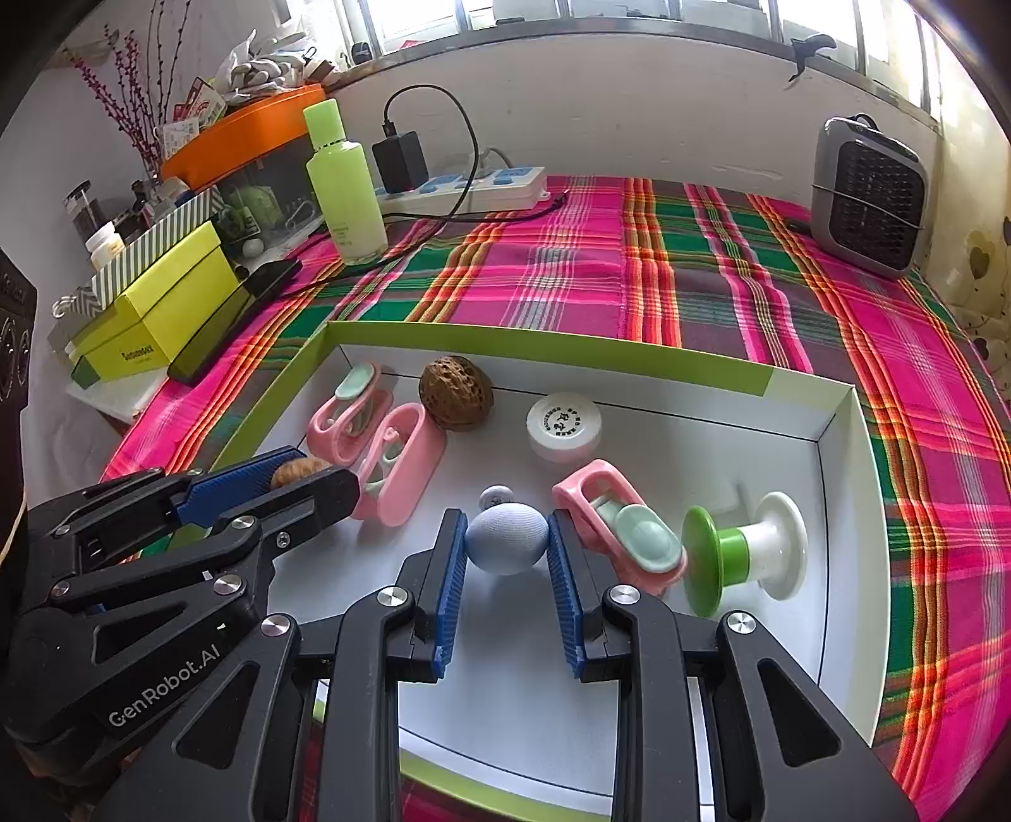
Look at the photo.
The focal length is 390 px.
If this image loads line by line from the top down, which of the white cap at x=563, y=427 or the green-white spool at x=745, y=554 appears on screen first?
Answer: The white cap.
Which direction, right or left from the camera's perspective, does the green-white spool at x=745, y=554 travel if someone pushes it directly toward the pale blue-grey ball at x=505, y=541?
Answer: Left.
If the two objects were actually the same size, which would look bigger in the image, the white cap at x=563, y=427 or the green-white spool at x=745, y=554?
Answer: The green-white spool.
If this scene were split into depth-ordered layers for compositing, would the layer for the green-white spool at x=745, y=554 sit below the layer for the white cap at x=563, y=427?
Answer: No.
